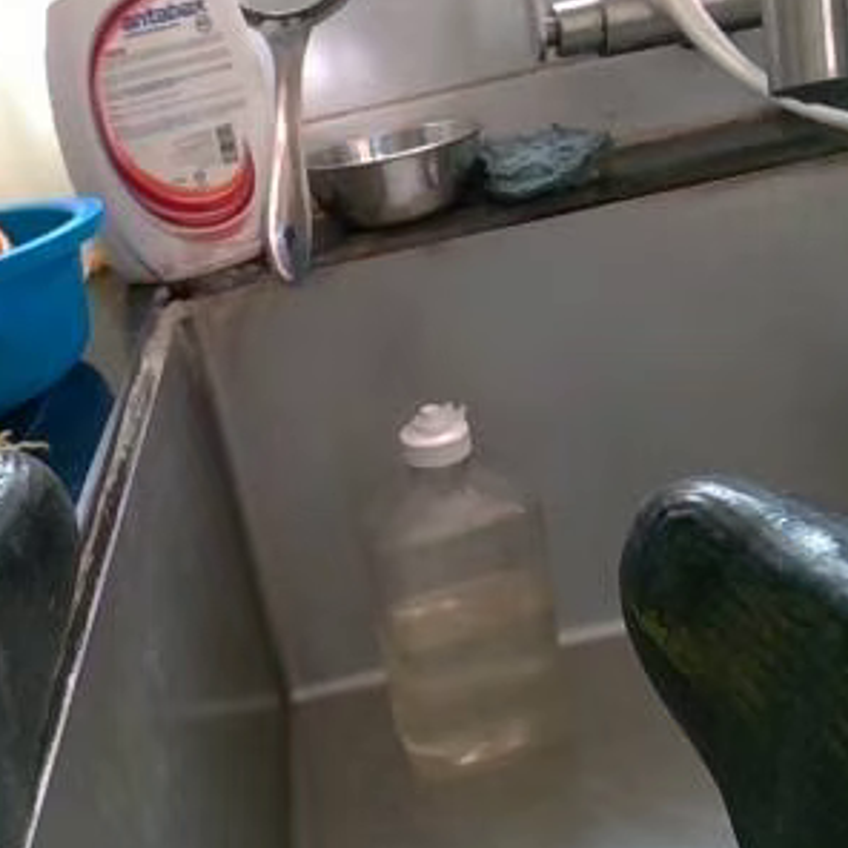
What width must the gripper clear to close on the bottle in cm? Leave out the unit.
=> 7.7
